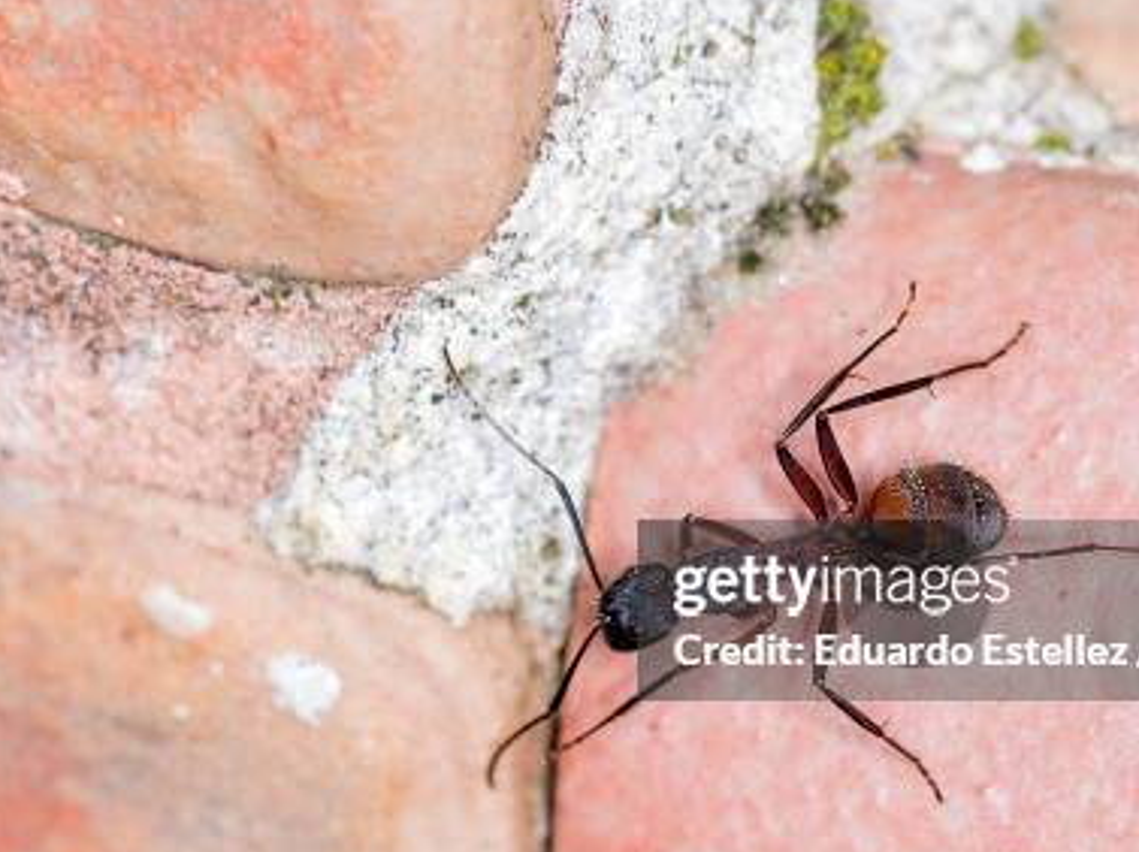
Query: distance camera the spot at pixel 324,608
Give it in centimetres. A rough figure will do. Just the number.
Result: 5
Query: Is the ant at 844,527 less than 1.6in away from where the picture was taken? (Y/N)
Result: N
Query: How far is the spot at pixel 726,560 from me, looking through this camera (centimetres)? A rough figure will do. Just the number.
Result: 6
